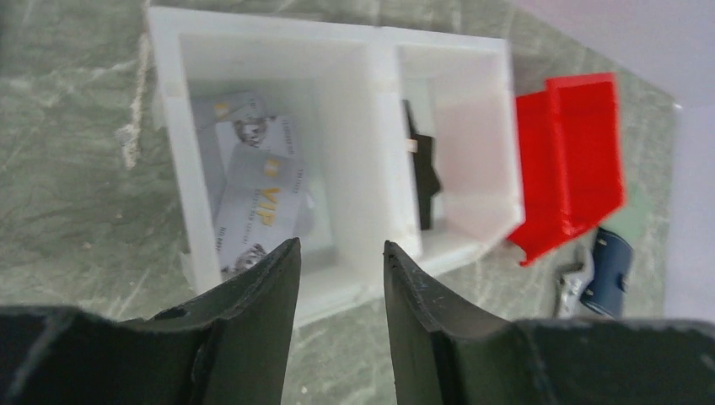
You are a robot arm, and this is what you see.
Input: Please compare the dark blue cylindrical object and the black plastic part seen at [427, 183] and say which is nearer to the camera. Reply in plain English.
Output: The black plastic part is nearer.
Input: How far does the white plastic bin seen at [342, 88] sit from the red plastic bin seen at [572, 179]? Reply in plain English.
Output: Approximately 32 cm.
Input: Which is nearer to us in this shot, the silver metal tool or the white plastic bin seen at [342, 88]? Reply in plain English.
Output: Closer: the white plastic bin
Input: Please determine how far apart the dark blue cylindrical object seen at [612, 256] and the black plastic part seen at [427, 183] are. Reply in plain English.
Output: I get 34 cm.
